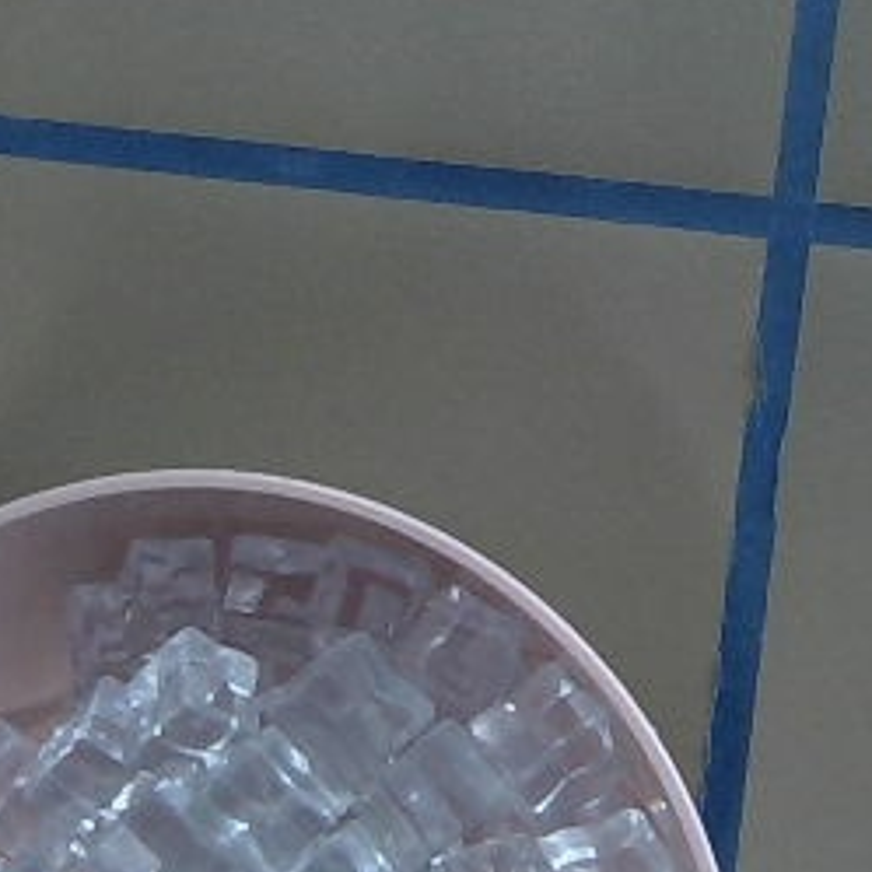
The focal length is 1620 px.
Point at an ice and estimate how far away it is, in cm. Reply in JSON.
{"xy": [460, 642], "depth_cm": 33.6}
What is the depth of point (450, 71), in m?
0.397
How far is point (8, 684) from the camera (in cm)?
36.3
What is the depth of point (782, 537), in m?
0.387
